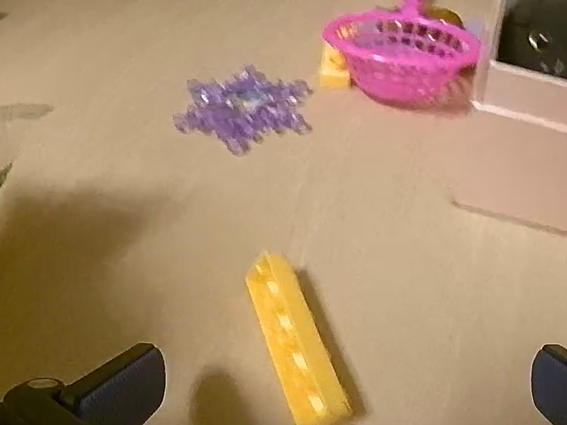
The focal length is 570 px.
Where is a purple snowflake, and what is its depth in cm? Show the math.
Location: (252, 106)
Edge pixels: (177, 128), (311, 92)
Span in the image = sqrt((311 - 177)**2 + (128 - 92)**2) = 139 px
True span ~ 7.0 cm
Depth = focal length * true span / span in the image = 570 * 7.0 / 139 = 28.7 cm
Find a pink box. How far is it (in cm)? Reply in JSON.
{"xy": [555, 153], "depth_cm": 19.7}
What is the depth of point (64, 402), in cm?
8.4
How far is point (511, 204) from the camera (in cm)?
21.9
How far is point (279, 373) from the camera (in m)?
0.168
